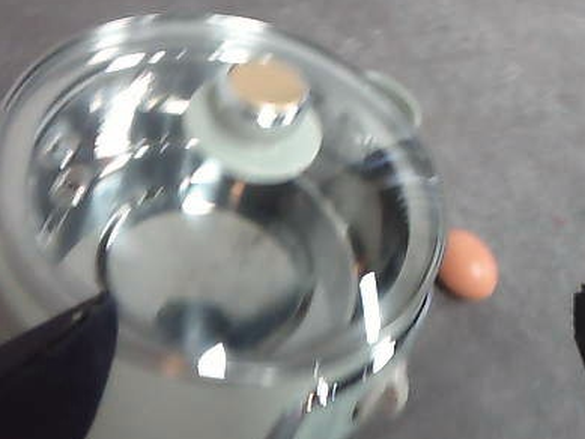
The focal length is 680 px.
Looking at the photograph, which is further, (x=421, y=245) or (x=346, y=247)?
(x=346, y=247)

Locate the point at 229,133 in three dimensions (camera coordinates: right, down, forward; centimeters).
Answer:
(-3.1, -4.2, 33.1)

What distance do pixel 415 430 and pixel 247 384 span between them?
0.624 ft

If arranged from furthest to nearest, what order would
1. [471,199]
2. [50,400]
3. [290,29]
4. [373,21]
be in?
[373,21], [290,29], [471,199], [50,400]

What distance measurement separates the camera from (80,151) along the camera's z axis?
1.300 ft

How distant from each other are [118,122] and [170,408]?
18.1 cm

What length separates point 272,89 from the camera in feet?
1.078

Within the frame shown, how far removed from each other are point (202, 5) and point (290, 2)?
0.100 meters

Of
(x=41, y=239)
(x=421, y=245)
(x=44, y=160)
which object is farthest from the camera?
(x=421, y=245)

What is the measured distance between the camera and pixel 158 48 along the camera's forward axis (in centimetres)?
41.9

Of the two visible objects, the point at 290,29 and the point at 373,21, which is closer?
the point at 290,29

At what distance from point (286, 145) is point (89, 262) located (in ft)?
0.548

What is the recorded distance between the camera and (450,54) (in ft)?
2.410

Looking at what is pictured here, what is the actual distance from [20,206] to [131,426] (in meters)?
0.115

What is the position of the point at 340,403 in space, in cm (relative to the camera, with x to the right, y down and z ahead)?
(2.4, 8.9, 33.8)

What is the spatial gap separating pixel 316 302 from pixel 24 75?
214mm

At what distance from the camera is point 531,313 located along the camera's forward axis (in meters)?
0.535

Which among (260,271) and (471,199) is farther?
(471,199)

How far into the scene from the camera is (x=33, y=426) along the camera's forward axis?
10.7 centimetres

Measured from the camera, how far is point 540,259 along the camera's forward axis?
1.883ft

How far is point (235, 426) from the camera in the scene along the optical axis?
0.330 metres

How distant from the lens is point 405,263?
1.215 feet

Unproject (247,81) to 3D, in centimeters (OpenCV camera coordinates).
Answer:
(-2.2, -6.6, 32.8)
